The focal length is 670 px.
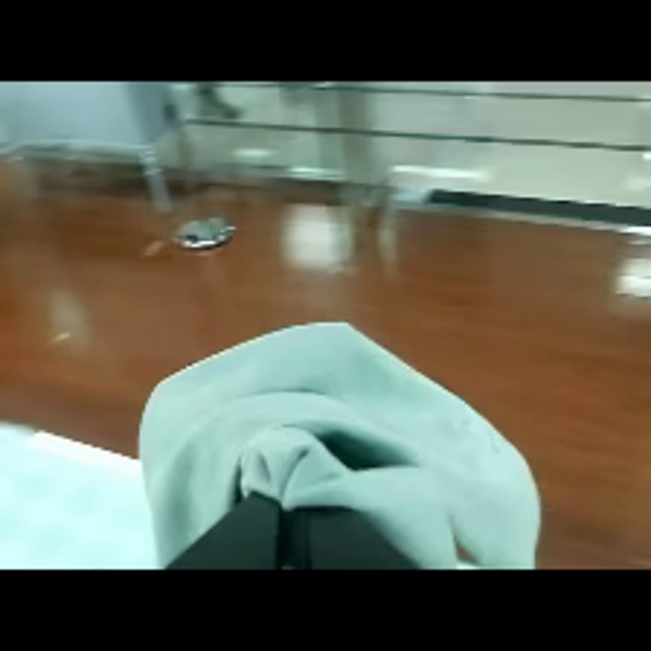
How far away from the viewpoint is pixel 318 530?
152 mm
